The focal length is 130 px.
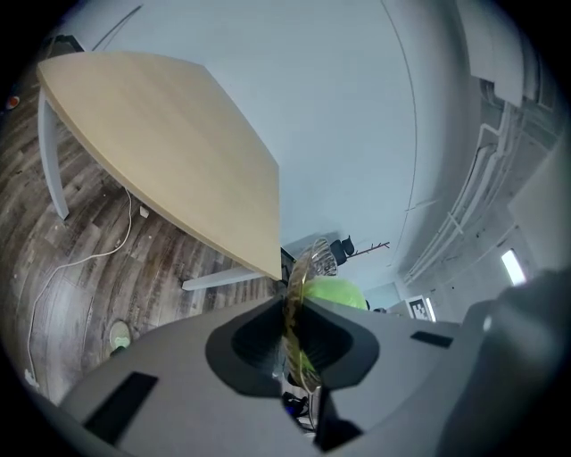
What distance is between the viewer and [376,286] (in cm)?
459.8

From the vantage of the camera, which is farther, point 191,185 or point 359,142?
point 359,142

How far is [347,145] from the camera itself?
39.38 inches

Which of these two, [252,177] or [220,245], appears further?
[252,177]

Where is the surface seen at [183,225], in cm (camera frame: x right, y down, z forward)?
(-21.1, -0.8, 23.8)

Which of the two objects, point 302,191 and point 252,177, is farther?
point 302,191

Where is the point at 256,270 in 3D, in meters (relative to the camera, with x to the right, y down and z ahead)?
(-0.095, 0.131, 0.415)

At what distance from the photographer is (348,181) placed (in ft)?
4.205

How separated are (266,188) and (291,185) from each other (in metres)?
0.668

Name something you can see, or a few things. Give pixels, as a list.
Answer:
- vegetable (335, 293)

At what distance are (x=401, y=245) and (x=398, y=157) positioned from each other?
7.539 feet

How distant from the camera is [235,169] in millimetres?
479

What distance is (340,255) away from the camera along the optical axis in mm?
1790

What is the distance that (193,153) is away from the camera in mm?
303

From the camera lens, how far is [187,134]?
11.58 inches

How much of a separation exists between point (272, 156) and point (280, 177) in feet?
0.704

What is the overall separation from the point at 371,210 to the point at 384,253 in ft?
5.964

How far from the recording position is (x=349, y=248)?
1789 mm
